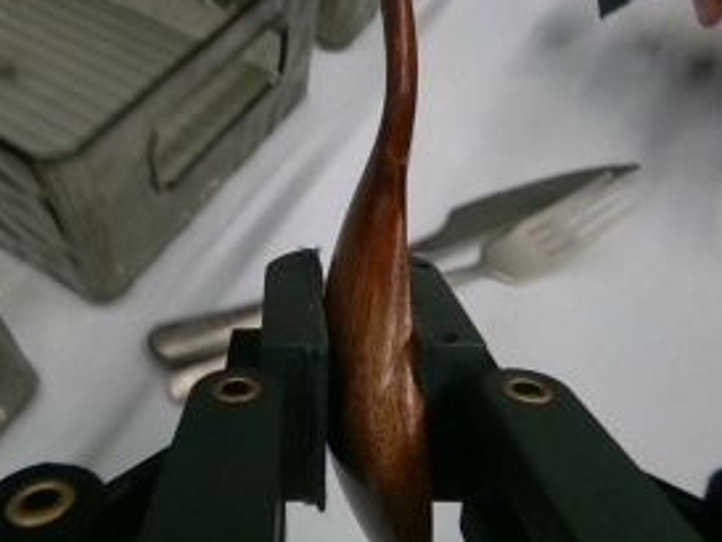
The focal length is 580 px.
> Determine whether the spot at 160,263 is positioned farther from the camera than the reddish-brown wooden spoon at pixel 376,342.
yes
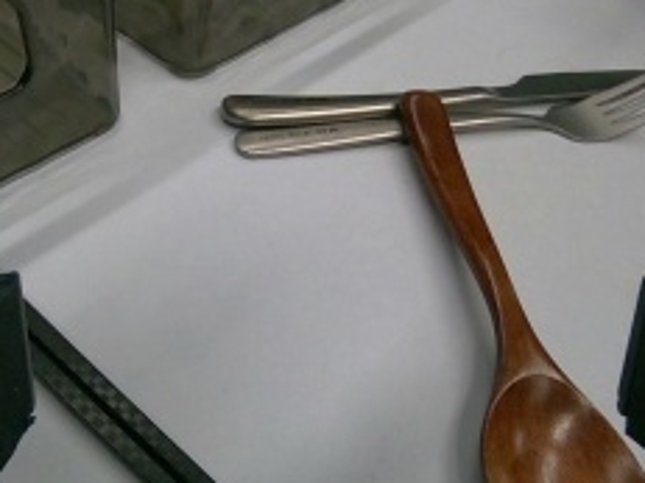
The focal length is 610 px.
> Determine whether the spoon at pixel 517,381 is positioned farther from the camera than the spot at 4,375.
yes
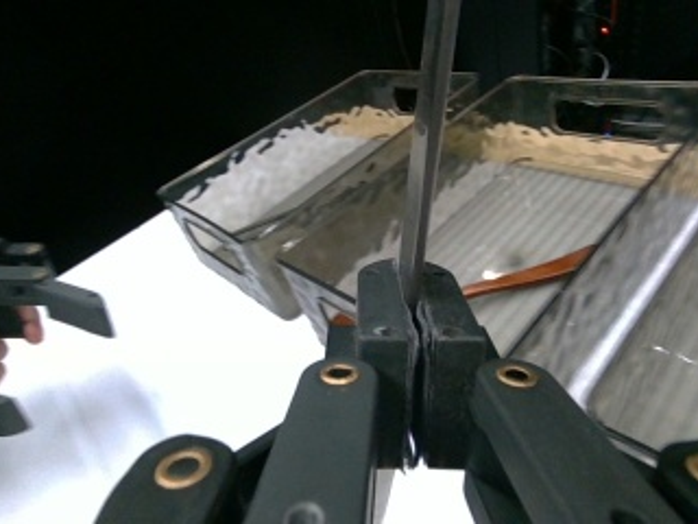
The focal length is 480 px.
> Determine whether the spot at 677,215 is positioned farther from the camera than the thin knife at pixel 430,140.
yes
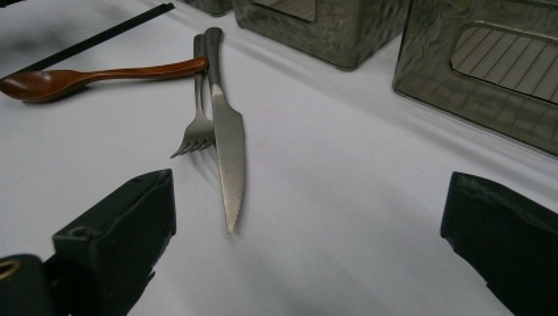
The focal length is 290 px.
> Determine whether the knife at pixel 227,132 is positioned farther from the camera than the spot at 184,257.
yes
